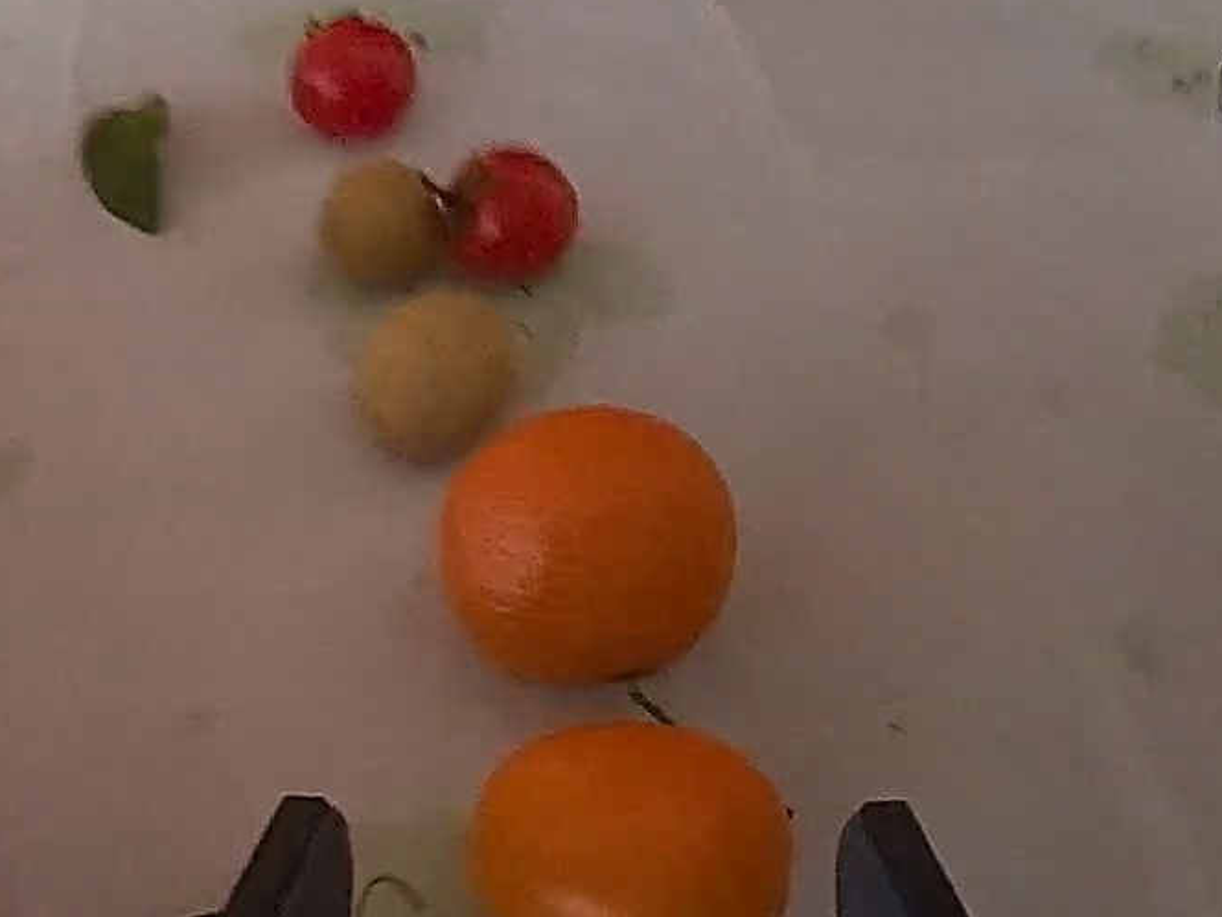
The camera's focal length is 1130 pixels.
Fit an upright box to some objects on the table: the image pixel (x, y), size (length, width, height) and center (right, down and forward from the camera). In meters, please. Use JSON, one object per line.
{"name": "orange fruit", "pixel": [595, 544], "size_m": [0.039, 0.031, 0.036], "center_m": [-0.004, 0.018, 0.159]}

